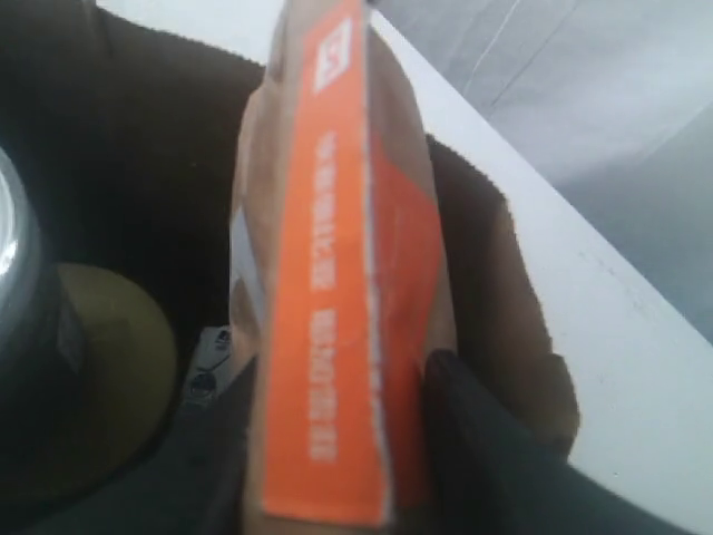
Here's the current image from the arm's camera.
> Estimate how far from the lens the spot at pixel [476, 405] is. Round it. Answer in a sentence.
It's roughly 9 cm from the lens.
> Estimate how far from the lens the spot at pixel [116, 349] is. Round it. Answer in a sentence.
It's roughly 21 cm from the lens.
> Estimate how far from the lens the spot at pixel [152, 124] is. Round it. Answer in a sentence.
It's roughly 20 cm from the lens.
